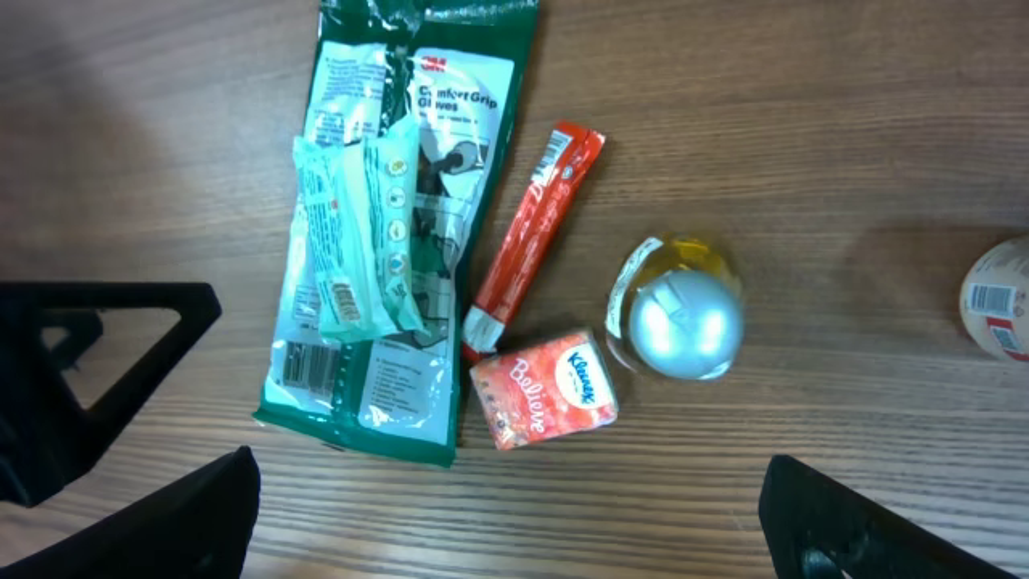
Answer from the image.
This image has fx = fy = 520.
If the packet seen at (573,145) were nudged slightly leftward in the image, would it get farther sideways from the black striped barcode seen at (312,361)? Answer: no
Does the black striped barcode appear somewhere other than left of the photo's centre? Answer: no
